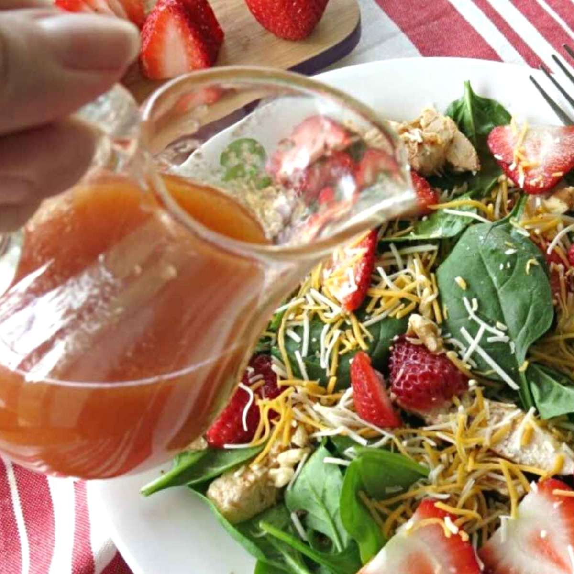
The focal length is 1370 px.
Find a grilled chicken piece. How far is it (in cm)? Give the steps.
Pixel: (436, 144)
Endpoints: (391, 122), (479, 166)
Size in the image = √((479 - 391)² + (166 - 122)²) = 98 px
True size ≈ 3.4 cm
Distance from the camera = focal length × true size / size in the image = 1370 × 3.4 / 98 = 47.5 cm
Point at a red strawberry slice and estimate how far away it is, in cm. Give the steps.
Pixel: (238, 404)
Endpoints: (218, 447), (270, 357)
Size in the image = √((270 - 218)² + (447 - 357)²) = 104 px
True size ≈ 3.3 cm
Distance from the camera = focal length × true size / size in the image = 1370 × 3.3 / 104 = 43.5 cm
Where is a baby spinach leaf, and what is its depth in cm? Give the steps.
Pixel: (497, 294)
Endpoints: (480, 224), (526, 406)
Size in the image = √((526 - 480)² + (406 - 224)²) = 188 px
True size ≈ 6.0 cm
Distance from the camera = focal length × true size / size in the image = 1370 × 6.0 / 188 = 43.7 cm
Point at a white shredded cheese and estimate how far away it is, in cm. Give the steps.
Pixel: (247, 405)
Endpoints: (245, 431), (247, 386)
Size in the image = √((247 - 245)² + (431 - 386)²) = 45 px
True size ≈ 1.4 cm
Distance from the camera = focal length × true size / size in the image = 1370 × 1.4 / 45 = 42.6 cm
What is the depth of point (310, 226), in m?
0.354
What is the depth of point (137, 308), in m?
0.329
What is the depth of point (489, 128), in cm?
48.0
